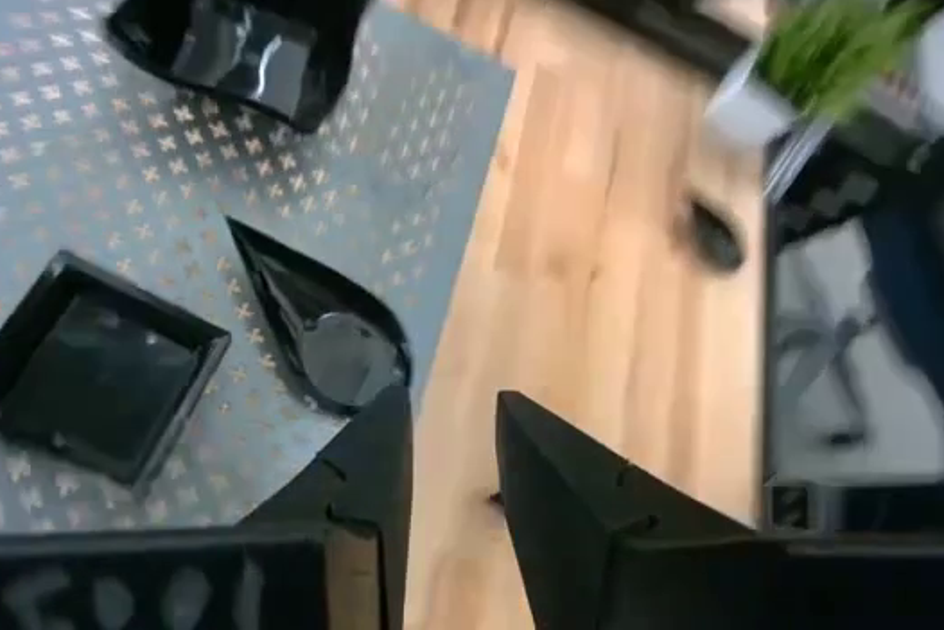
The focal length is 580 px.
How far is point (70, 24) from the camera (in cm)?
24.3
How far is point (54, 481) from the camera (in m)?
0.197
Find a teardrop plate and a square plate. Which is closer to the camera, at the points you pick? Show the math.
Teardrop plate: at (316, 325), depth ≈ 23.1 cm
Square plate: at (83, 368), depth ≈ 19.4 cm
Comparison: 19.4 < 23.1
Answer: square plate
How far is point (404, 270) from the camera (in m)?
0.264
